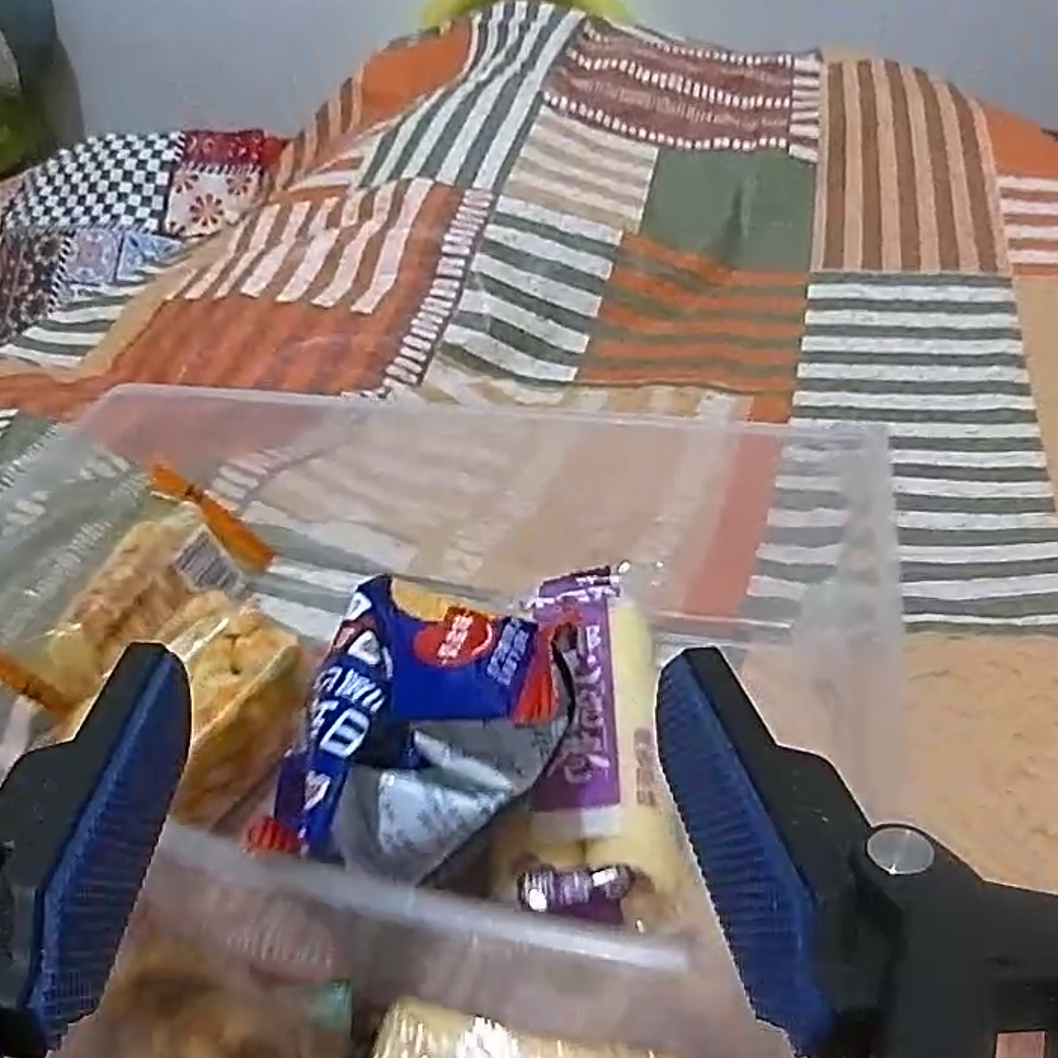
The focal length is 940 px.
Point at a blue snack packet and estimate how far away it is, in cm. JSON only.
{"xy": [438, 708], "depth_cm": 17.5}
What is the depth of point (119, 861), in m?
0.09
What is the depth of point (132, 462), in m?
0.33
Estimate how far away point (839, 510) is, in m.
0.24
